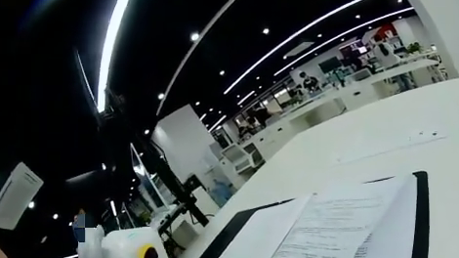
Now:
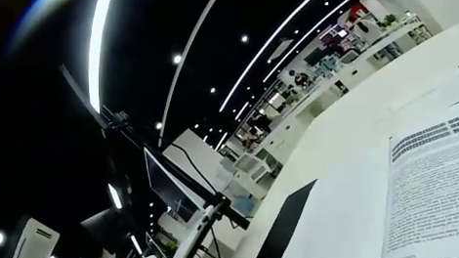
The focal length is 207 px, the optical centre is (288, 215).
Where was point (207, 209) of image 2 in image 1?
[172, 207]
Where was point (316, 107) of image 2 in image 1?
[313, 118]
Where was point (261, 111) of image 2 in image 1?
[264, 103]
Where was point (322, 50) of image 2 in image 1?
[339, 60]
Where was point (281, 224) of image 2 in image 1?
[224, 236]
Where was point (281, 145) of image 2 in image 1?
[270, 144]
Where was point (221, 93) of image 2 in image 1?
[229, 76]
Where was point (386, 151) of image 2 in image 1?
[301, 208]
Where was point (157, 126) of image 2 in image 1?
[159, 96]
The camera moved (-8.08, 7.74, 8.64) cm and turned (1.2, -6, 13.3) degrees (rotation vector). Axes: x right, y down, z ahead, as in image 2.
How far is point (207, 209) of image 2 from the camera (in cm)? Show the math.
Same point in image 1: (172, 207)
Lens distortion: too large to triangulate
Depth ≈ 50.7 cm
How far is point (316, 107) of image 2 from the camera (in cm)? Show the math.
Same point in image 1: (313, 118)
Lens distortion: too large to triangulate
Depth ≈ 280.0 cm
